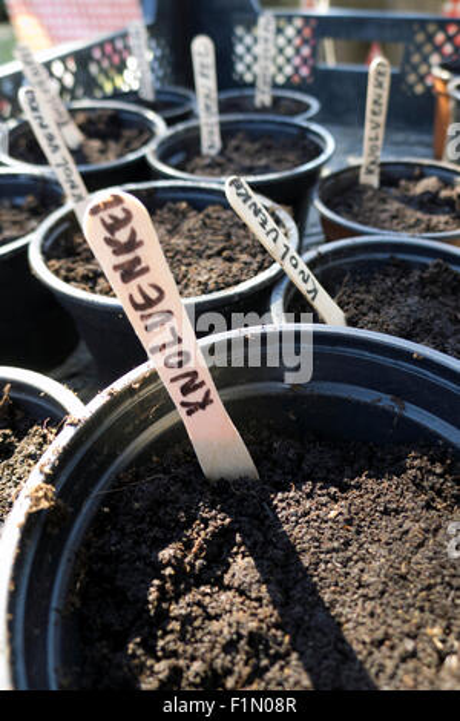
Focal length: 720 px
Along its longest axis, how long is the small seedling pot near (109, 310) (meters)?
~0.121 m
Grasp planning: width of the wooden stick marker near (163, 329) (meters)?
~0.017 m
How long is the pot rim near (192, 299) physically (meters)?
~0.133 m
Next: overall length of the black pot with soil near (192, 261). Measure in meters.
~0.134 m
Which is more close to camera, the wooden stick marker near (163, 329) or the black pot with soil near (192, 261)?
The wooden stick marker
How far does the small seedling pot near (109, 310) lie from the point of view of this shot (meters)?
~0.335 m
